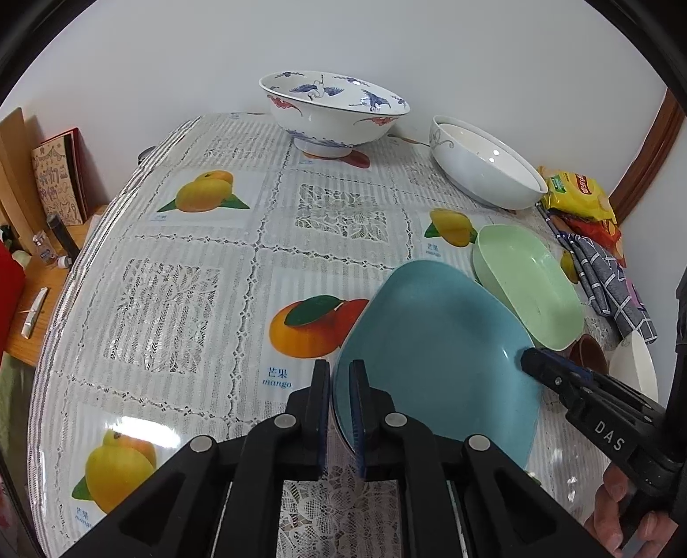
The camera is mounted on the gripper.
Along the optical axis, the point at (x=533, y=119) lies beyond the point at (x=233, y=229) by 14.8 centimeters.
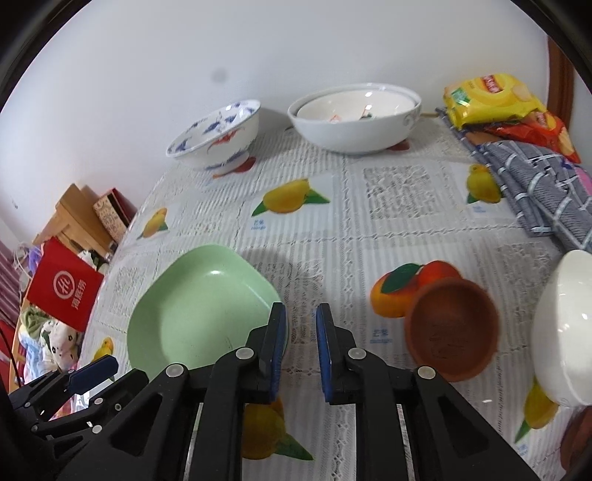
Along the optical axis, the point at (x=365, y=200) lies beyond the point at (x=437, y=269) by 6.6 centimeters.
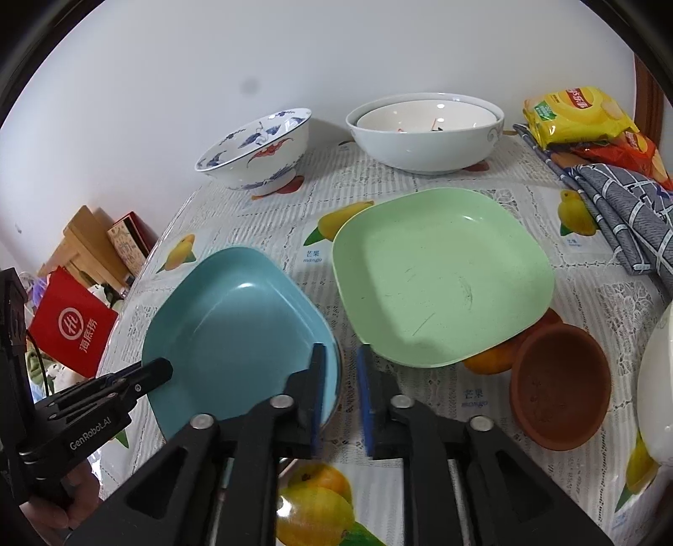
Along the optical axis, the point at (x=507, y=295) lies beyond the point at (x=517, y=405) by 6.4 centimeters.
